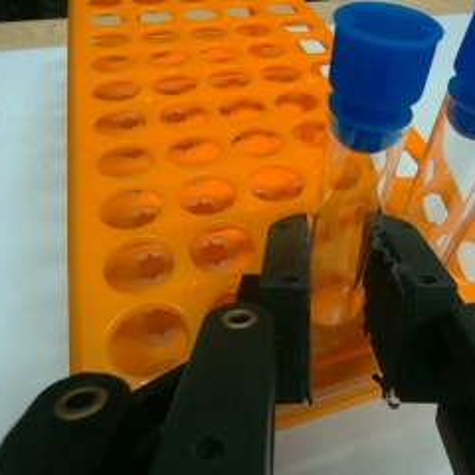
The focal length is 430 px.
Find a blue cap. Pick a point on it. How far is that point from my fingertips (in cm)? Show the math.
Where the fingertips would meet: pixel (335, 266), depth ≈ 11.4 cm
Blue cap: pixel (367, 113), depth ≈ 5.9 cm
Forward = object depth - fingertip depth = 5.9 - 11.4 = -5.5 cm
Right of the fingertips ≈ 0.0 cm
Down from the fingertips ≈ -2.5 cm
Total distance = √(forward² + right² + down²) = √((-5.5)² + 0.0² + (-2.5)²) = 6.0 cm
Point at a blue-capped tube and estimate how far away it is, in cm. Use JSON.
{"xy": [396, 44], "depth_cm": 5.1}
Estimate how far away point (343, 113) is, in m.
0.061
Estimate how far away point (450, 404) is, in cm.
7.4
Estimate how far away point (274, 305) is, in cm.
7.7
